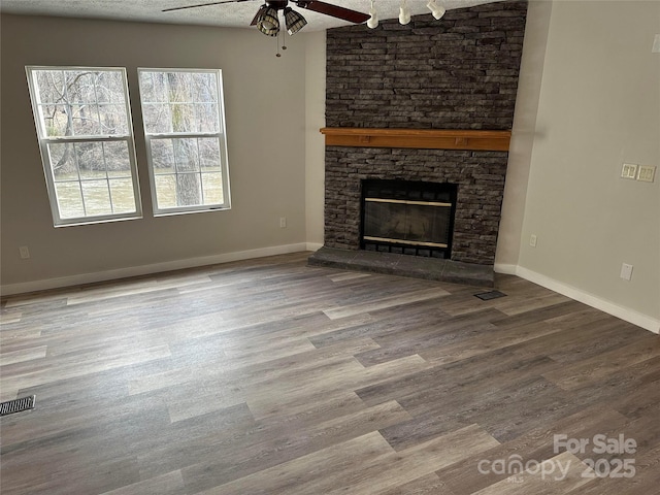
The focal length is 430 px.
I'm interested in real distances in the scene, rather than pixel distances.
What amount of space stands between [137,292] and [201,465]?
7.61 ft

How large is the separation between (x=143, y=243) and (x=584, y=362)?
12.9 feet

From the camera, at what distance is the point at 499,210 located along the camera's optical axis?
4.29m

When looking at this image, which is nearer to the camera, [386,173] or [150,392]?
[150,392]

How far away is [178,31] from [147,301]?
249 centimetres

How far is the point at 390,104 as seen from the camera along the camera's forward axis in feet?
14.3

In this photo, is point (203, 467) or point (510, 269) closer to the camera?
point (203, 467)

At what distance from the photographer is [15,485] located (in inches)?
75.9

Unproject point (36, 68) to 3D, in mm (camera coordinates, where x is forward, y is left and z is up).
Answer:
(3629, 2467, 1504)

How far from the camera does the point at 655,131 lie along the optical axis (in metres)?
3.13

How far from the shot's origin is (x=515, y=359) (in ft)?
9.50

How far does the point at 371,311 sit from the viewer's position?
3.58 m

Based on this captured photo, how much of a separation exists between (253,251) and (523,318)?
284cm

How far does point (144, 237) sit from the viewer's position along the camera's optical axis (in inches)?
170

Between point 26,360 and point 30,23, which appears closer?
point 26,360

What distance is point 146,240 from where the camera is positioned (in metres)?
4.33

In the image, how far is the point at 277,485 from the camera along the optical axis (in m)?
1.93

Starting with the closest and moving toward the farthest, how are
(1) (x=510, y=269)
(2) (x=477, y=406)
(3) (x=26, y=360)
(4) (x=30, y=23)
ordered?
(2) (x=477, y=406), (3) (x=26, y=360), (4) (x=30, y=23), (1) (x=510, y=269)

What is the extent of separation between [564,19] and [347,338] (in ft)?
10.6

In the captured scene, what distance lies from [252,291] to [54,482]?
219 cm

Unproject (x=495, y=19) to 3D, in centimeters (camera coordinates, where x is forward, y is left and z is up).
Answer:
(385, -148, 204)

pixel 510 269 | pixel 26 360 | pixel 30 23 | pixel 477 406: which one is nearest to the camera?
pixel 477 406

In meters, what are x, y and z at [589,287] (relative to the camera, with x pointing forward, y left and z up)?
(3.71, -2.23, -0.34)
